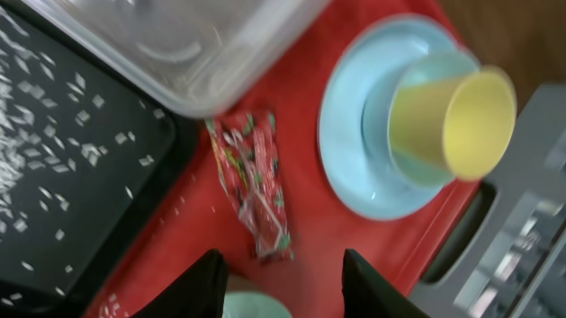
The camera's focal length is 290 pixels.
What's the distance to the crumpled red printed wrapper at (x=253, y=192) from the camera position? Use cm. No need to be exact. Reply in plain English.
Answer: 23 cm from the camera.
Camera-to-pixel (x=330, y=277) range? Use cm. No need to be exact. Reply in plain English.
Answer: Somewhere near 30 cm.
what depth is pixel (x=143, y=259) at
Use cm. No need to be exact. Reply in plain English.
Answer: Pixel (x=143, y=259) sits about 22 cm away.
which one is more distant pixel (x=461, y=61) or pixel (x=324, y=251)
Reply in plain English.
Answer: I think pixel (x=324, y=251).
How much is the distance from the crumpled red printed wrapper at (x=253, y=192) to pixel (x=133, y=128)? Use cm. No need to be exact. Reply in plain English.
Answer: Looks like 10 cm.
